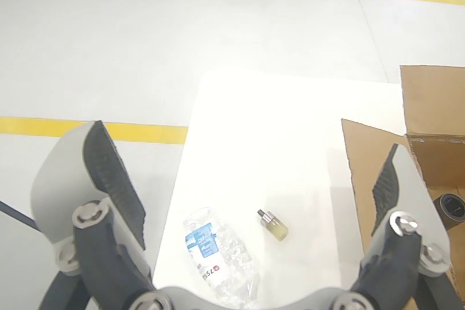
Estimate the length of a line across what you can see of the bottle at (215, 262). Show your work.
Actual span ≈ 8.3 cm
Edges: (199, 272), (244, 245)
Apparent span = √((244 - 199)² + (272 - 245)²) = 52 px
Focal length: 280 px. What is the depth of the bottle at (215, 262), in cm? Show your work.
Depth = focal length × actual span / apparent span = 280 × 8.3 / 52 = 44.7 cm
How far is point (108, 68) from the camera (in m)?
1.57
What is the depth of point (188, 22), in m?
1.85
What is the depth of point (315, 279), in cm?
44.8
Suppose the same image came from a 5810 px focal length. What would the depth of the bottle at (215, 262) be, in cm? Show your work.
Depth = focal length × actual span / apparent span = 5810 × 8.3 / 52 = 927.4 cm
